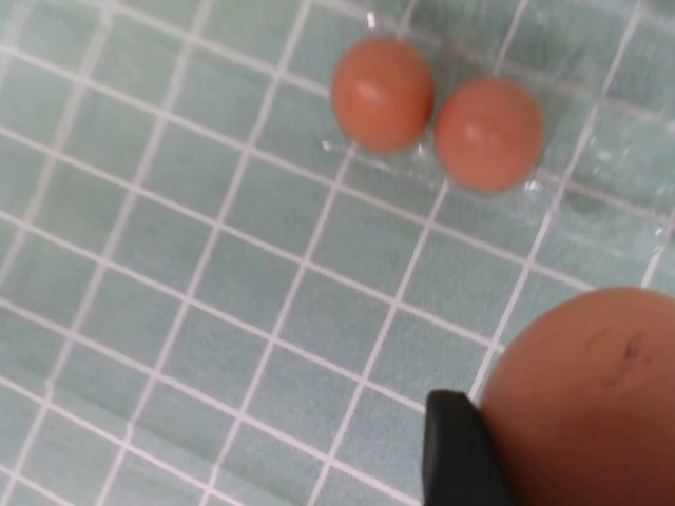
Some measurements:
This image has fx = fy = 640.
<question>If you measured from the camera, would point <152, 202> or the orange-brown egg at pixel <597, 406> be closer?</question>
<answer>the orange-brown egg at pixel <597, 406></answer>
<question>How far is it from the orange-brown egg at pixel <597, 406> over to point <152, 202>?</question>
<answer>about 0.267 m</answer>
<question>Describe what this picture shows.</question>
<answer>A close-up brown egg beside a dark gripper part is seen above a green surface with a pale grid, where two more brown eggs sit in a clear plastic tray.</answer>
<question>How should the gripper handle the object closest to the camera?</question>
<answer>Hold it with a light, steady grip and set it down slowly, because its shell can crack.</answer>
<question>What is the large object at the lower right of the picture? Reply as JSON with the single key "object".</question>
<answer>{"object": "brown egg"}</answer>
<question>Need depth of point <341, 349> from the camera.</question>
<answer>about 0.302 m</answer>
